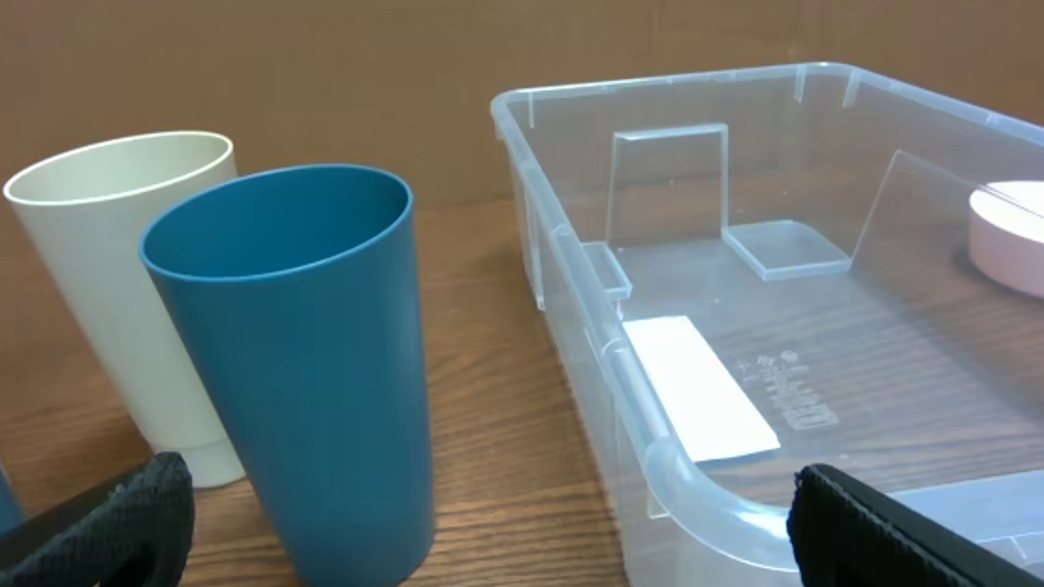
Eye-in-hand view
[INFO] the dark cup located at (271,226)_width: 7.3 cm
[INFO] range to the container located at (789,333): 39.8 cm
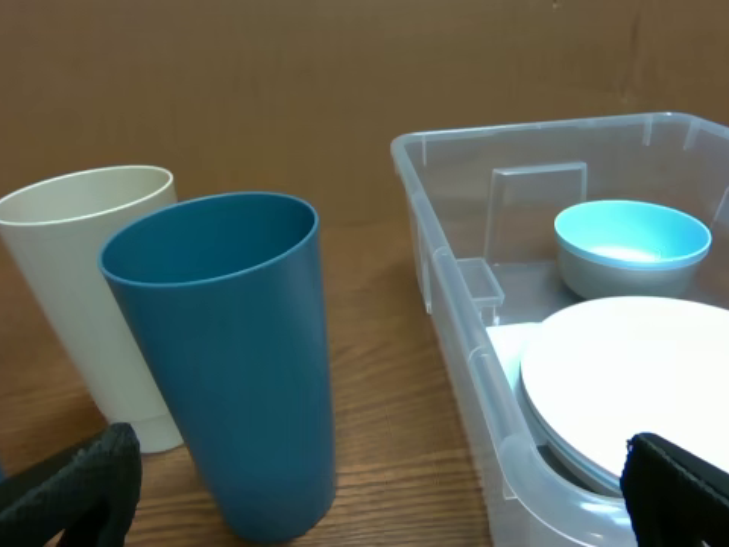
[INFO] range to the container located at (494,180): 45.8 cm
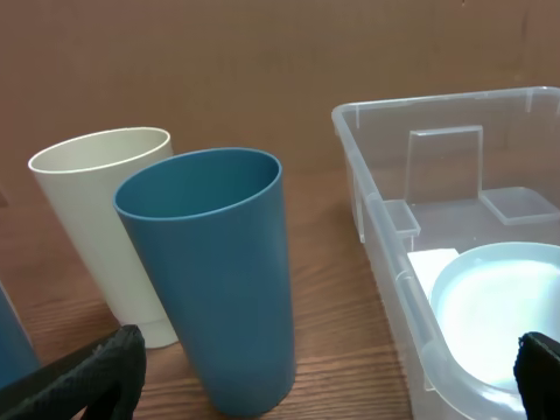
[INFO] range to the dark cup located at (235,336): 21.5 cm
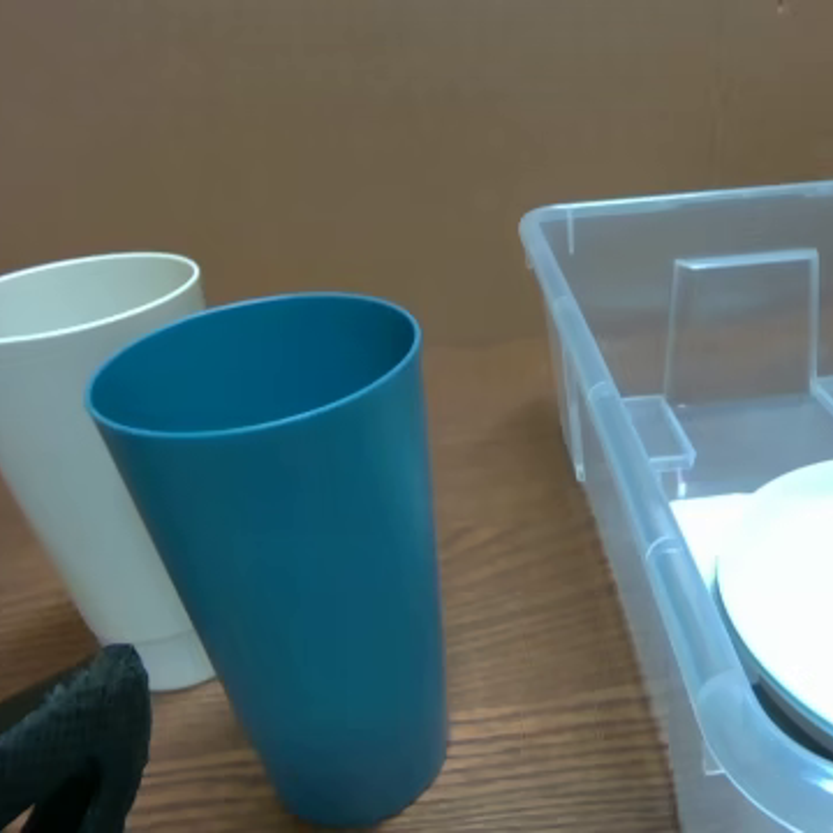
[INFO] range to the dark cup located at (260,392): 25.3 cm
